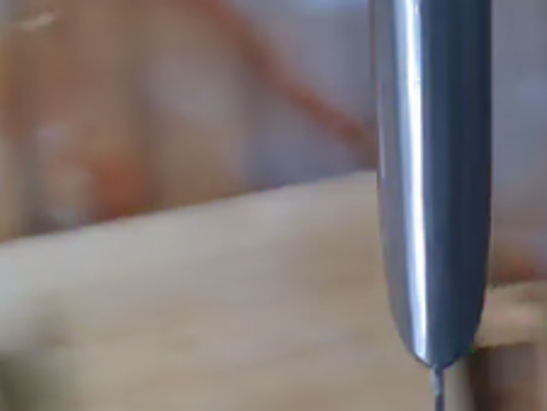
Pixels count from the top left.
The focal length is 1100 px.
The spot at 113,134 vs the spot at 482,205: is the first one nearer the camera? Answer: No.
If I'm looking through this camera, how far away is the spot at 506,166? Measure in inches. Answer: 16.0 in.
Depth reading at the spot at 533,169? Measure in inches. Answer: 16.0 in.
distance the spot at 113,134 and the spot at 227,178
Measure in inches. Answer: 1.7 in.
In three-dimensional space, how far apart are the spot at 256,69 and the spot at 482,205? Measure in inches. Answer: 10.4 in.
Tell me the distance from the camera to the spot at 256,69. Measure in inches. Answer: 16.2 in.
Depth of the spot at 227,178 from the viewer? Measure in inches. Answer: 16.1 in.
